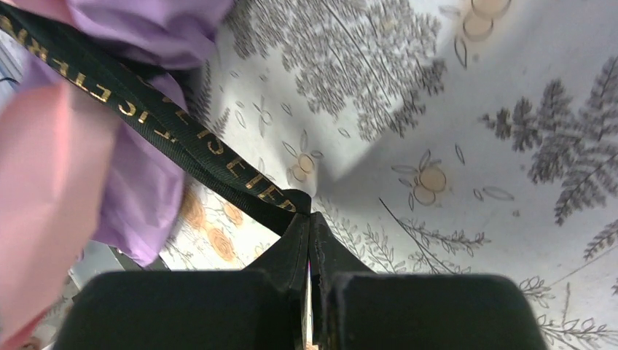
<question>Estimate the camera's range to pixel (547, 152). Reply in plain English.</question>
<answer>Roughly 3.6 in.</answer>
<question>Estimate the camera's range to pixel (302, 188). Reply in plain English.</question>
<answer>Roughly 6.4 in.</answer>
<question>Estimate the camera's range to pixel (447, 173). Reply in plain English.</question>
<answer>Roughly 4.5 in.</answer>
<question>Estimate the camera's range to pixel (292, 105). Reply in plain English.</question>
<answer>Roughly 5.8 in.</answer>
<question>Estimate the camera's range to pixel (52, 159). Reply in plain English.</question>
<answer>Roughly 5.8 in.</answer>
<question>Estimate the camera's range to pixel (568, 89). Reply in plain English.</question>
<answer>Roughly 3.3 in.</answer>
